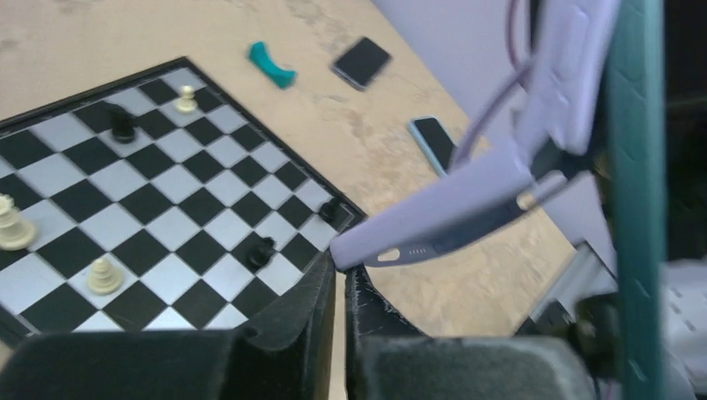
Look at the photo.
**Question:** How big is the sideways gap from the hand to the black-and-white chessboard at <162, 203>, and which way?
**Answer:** left: 184 millimetres

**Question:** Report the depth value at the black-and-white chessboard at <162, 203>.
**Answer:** 350 millimetres

